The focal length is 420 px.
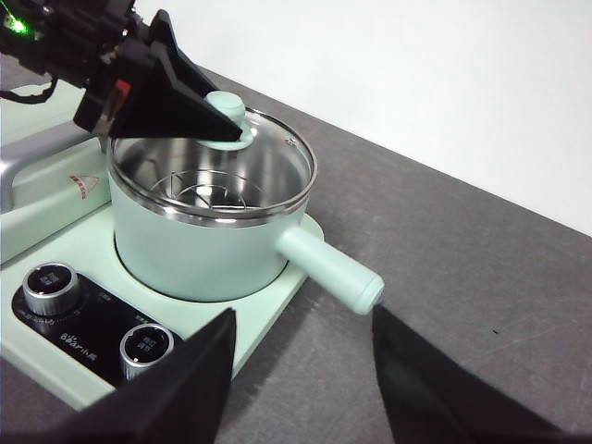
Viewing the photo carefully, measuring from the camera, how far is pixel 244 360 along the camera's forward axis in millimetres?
308

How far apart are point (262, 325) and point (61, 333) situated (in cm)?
13.7

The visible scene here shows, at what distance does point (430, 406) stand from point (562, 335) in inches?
18.92

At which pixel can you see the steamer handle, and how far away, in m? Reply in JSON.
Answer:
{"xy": [330, 266], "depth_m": 0.299}

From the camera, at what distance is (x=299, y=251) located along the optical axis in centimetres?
31.0

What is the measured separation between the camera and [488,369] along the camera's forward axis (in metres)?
0.410

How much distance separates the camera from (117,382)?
0.870ft

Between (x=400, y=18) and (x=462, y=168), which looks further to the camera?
(x=462, y=168)

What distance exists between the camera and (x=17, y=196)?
30.9 centimetres

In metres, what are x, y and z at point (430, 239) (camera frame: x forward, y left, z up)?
(0.549, -0.167, -0.024)

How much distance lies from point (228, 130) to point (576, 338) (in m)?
0.446

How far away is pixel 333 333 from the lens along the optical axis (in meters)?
0.401

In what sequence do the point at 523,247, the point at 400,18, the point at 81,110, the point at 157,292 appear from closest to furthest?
the point at 81,110, the point at 157,292, the point at 523,247, the point at 400,18

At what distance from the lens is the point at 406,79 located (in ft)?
2.166

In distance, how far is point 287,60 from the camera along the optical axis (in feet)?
2.398

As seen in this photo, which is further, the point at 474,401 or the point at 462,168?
the point at 462,168

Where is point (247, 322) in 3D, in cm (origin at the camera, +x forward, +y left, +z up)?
(32.2, 4.3, -7.9)

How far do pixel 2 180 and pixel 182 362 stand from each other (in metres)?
0.282
